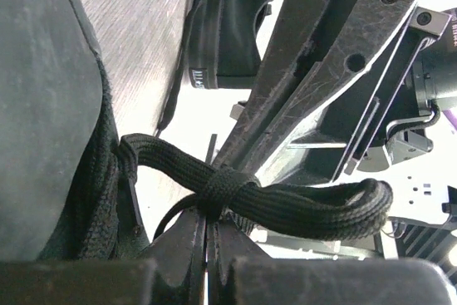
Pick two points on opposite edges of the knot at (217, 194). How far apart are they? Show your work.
Real span ≈ 1.8 cm
Endpoints: (200, 209), (242, 173)
Span in pixels = √((242 − 200)² + (209 − 173)²) = 55 px
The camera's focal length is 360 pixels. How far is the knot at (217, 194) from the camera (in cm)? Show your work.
Depth = focal length × real span ÷ span in pixels = 360 × 1.8 ÷ 55 = 11.8 cm
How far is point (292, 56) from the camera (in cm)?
15.6
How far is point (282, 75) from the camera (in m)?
0.154
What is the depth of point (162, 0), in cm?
24.6
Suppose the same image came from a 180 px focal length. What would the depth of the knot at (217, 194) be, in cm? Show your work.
Depth = focal length × real span ÷ span in pixels = 180 × 1.8 ÷ 55 = 5.9 cm
